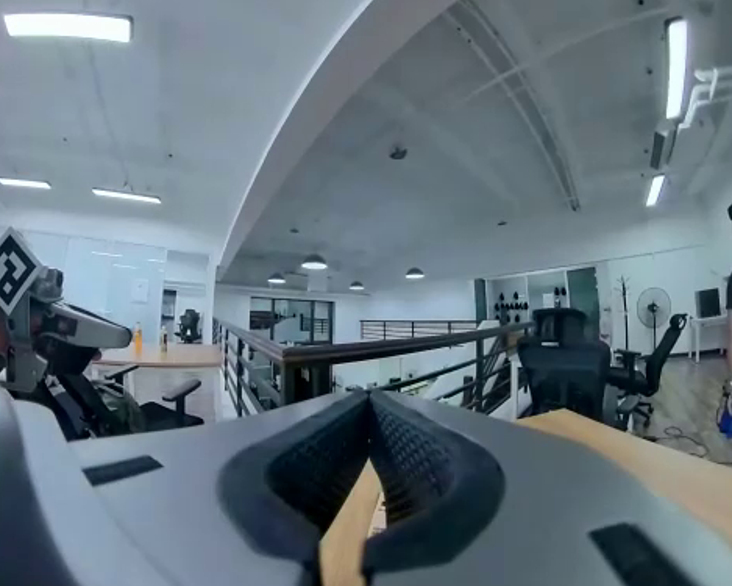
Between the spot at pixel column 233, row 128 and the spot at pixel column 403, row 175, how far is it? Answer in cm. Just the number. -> 257.2
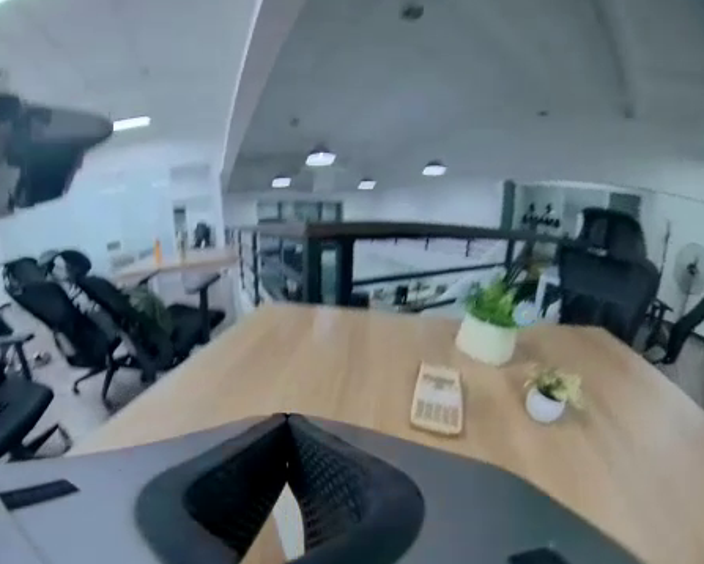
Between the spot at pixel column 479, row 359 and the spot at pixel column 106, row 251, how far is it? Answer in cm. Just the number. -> 475.3
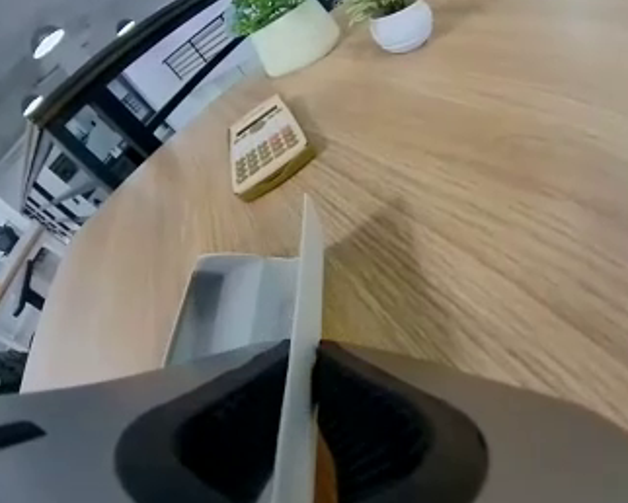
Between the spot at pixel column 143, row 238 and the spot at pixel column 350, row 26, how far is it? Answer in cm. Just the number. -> 44.0
